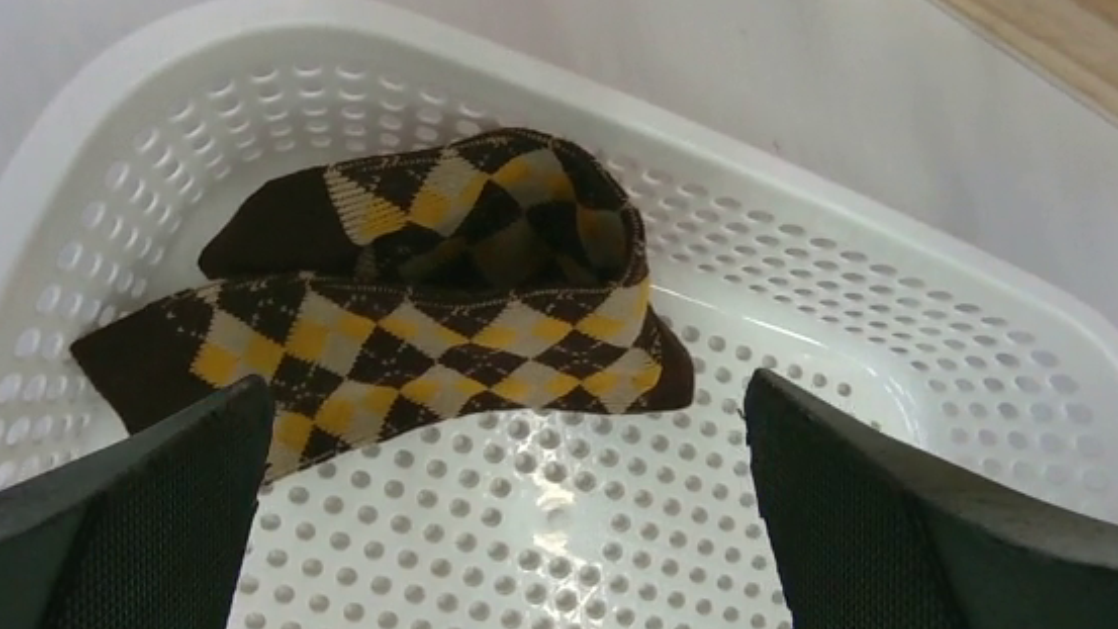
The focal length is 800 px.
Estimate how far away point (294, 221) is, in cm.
22.1
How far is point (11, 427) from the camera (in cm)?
19.7
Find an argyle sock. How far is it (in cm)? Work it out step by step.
Position in the image: (407, 292)
Opposite edges: (78, 357), (646, 259)
Span in pixels = sqrt((646 - 78)^2 + (357 - 259)^2) = 576 px
Actual span: about 15.8 cm
Distance from the camera = focal length * actual span / span in pixels = 800 * 15.8 / 576 = 21.9 cm
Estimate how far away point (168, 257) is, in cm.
24.8
